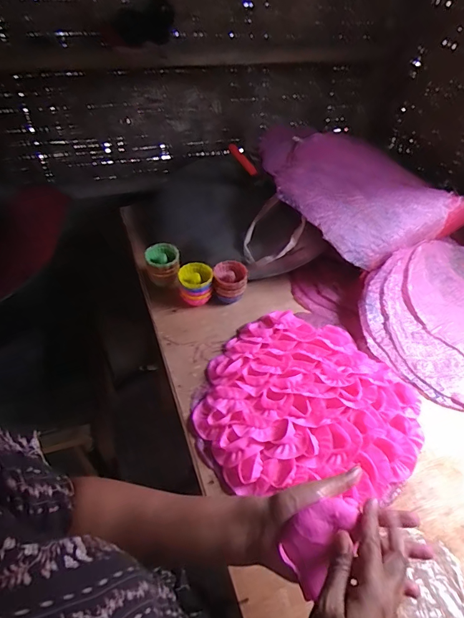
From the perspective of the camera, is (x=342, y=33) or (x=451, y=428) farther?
(x=342, y=33)

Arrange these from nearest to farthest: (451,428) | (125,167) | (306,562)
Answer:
(306,562), (451,428), (125,167)

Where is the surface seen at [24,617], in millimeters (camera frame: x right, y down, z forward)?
(-115, 171, 219)

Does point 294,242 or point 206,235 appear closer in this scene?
point 294,242

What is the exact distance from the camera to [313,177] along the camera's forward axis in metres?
0.834

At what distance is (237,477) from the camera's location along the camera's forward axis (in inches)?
21.00

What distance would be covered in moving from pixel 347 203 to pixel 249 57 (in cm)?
68.5

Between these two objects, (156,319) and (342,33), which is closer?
(156,319)

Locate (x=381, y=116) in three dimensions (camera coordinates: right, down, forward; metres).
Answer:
(0.508, -0.656, 1.343)

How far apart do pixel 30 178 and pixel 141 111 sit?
0.393m

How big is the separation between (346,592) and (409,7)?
1427 mm

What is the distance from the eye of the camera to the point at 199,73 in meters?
1.133

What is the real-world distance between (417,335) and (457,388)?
0.117 meters

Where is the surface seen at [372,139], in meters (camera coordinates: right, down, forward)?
(0.499, -0.601, 1.402)

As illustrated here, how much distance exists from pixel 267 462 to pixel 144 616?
0.278 metres

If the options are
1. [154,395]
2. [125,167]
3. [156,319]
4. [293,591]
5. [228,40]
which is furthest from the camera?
[154,395]

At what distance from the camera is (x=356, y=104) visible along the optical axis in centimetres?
133.0

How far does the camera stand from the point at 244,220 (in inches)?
31.47

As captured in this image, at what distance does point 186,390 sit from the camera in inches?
25.08

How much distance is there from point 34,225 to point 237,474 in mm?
847

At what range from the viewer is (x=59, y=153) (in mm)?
1186

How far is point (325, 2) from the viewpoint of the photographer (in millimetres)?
1153

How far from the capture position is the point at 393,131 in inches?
52.72
